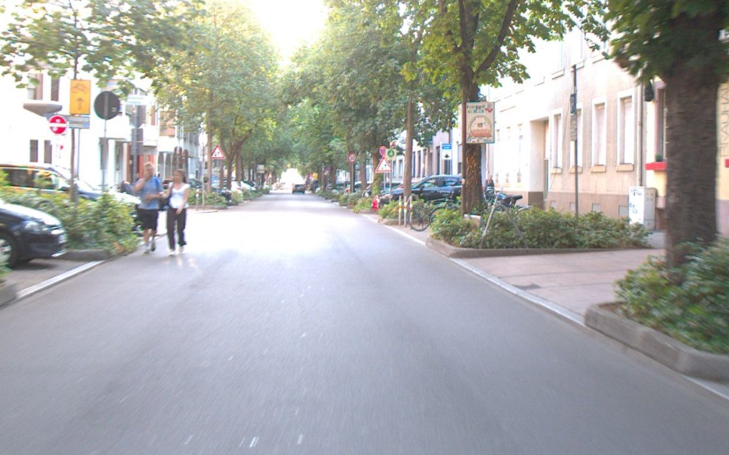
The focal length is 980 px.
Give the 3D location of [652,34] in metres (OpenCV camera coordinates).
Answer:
(2.80, -1.79, 9.39)

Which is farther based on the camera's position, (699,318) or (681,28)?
(681,28)

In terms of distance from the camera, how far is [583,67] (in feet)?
108

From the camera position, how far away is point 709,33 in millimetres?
8878

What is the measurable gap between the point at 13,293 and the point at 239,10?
37.9 metres

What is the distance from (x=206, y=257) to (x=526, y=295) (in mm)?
8157

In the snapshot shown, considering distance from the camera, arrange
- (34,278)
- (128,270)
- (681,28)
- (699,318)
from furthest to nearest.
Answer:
1. (128,270)
2. (34,278)
3. (681,28)
4. (699,318)

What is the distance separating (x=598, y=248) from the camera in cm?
1992

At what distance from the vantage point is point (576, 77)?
33819 mm

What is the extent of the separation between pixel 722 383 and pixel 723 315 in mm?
1081

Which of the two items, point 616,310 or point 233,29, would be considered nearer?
point 616,310

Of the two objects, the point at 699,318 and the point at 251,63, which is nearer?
the point at 699,318

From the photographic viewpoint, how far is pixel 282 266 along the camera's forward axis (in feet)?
56.6

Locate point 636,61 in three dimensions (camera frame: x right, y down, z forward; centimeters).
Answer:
(272, -158, 967)

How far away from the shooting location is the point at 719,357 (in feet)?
25.3

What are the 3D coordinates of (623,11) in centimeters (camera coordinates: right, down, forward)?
(260, -207, 970)

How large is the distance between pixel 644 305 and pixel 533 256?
946 cm

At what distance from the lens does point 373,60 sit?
32018mm

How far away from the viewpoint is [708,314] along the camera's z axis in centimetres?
827

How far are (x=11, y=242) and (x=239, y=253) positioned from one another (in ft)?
18.6

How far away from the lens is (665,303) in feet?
29.5

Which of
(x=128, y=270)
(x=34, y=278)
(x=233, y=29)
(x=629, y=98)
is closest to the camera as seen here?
(x=34, y=278)

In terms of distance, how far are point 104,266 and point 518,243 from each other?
8140 mm
